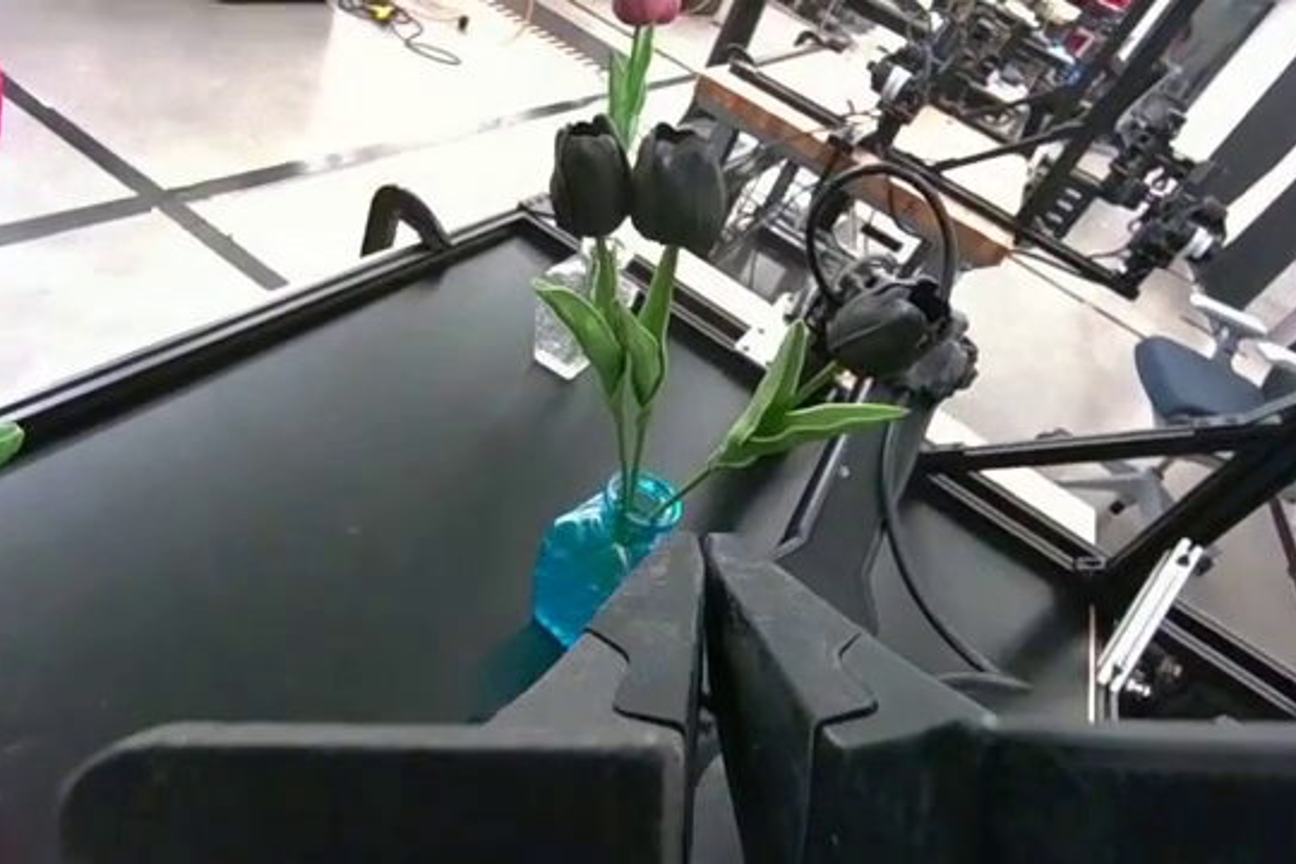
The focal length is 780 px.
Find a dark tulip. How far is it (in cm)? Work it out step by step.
Position in the image: (675, 176)
Opposite edges: (665, 244), (696, 135)
Apparent size = sqrt((696 - 665)^2 + (244 - 135)^2) = 113 px
Actual size: about 4.2 cm
Depth = focal length * actual size / apparent size = 780 * 4.2 / 113 = 29.0 cm
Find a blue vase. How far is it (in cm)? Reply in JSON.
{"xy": [601, 538], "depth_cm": 45.3}
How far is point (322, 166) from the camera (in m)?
2.489
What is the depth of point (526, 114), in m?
3.378
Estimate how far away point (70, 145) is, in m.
2.102
